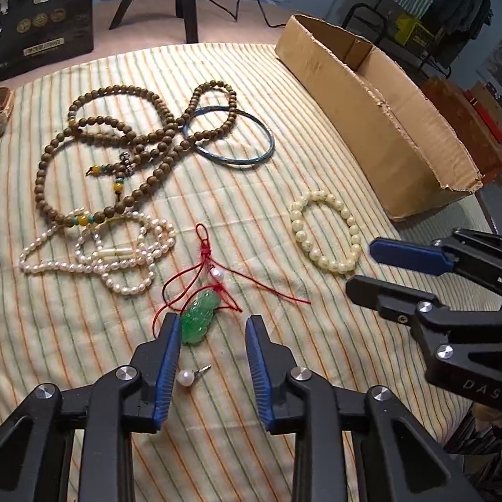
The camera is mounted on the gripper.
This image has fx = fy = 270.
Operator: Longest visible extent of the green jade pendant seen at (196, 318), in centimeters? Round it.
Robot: Approximately 3 centimeters
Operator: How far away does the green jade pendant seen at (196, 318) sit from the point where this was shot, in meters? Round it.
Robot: Approximately 0.13 meters
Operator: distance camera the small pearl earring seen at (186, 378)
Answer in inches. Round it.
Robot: Approximately 5 inches
